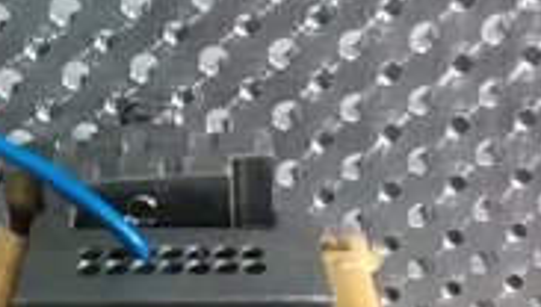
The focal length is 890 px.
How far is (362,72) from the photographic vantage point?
0.280 meters

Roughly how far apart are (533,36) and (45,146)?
0.154 meters

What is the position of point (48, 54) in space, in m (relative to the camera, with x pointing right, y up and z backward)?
(-0.067, 0.030, -0.262)

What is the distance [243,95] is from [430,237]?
0.085 metres

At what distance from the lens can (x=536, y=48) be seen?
0.285 meters

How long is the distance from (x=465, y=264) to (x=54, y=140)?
0.147m

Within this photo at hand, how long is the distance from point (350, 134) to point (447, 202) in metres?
0.043

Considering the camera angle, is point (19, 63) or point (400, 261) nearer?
point (19, 63)

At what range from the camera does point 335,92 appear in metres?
0.282

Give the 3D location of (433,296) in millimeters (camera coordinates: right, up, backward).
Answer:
(56, -50, -324)

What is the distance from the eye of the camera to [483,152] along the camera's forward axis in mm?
300

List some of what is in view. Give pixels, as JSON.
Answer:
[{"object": "connector", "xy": [161, 273]}]

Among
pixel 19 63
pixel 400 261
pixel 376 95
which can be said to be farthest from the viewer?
pixel 400 261

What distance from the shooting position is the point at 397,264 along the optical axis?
0.316 metres

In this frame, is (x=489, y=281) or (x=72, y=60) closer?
(x=72, y=60)

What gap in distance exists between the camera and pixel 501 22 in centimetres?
28.0

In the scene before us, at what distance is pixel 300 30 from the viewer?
0.270m

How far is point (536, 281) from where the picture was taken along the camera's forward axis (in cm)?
32.5
